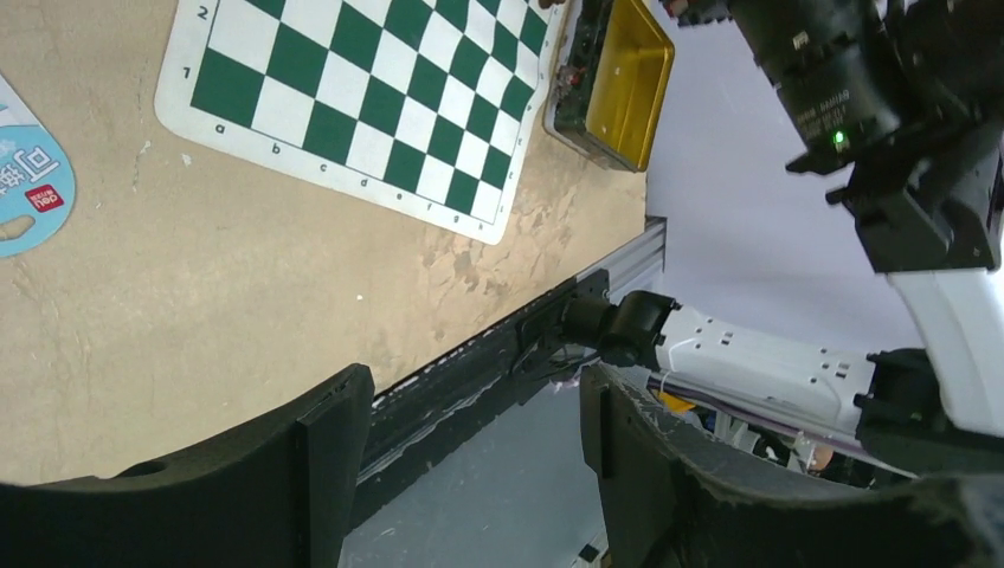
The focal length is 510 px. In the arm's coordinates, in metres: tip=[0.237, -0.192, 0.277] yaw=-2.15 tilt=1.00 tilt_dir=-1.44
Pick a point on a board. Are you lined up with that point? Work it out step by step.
Board: pixel (374, 95)
Spot straight below the gripper: (166, 259)
Offset right in the picture ≈ 0.157 m
Offset up in the picture ≈ 0.110 m
Picture right, in the arm's axes = (cos(yaw), sin(yaw)) = (cos(-2.15), sin(-2.15)) = (-0.547, -0.837)
Picture up, in the arm's axes = (-sin(yaw), cos(yaw)) = (0.837, -0.547)
Move = offset right × picture right + offset up × picture up = 0.157 × (-0.547, -0.837) + 0.110 × (0.837, -0.547) = (0.006, -0.192) m
Goal = tip + move = (0.237, -0.192) + (0.006, -0.192) = (0.243, -0.384) m
Distance to move = √(0.006² + (-0.192)²) = 0.192 m
Lined up (within 0.02 m)? 0.192 ≥ 0.02, so no
